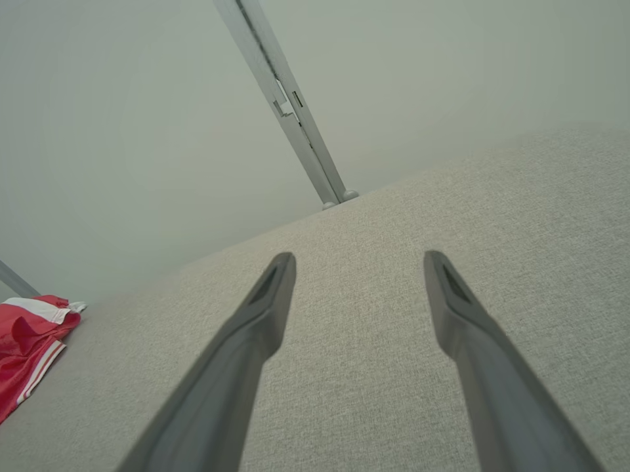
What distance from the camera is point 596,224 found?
23.5cm

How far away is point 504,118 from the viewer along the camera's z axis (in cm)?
66.7

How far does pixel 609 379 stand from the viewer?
0.515ft

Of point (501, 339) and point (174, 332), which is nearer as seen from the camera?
point (501, 339)

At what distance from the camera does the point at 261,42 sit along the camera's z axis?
63.3 centimetres

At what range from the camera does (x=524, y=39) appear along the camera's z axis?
23.00 inches

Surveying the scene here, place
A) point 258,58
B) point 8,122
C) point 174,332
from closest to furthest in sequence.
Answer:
1. point 174,332
2. point 258,58
3. point 8,122

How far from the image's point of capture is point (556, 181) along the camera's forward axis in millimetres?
298

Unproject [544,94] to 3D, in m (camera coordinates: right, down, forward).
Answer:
(0.489, -0.303, 0.634)

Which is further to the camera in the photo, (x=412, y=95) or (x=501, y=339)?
(x=412, y=95)

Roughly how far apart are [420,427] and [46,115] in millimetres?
926

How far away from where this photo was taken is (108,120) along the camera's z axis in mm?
730

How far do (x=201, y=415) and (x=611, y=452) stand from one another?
19.5 centimetres

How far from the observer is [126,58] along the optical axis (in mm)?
659

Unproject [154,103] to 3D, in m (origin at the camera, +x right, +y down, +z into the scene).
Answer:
(-0.333, -0.278, 0.702)

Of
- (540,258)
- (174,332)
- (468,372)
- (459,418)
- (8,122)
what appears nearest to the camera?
(468,372)

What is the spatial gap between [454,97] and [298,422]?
0.675 m

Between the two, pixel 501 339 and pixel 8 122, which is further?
pixel 8 122

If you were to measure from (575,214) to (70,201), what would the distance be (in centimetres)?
102.3

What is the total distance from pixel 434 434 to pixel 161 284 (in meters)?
0.462

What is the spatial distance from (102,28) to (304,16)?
38.6 centimetres

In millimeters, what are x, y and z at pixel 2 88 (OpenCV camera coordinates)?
(-657, -312, 709)

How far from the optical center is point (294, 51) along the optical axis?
2.087 ft
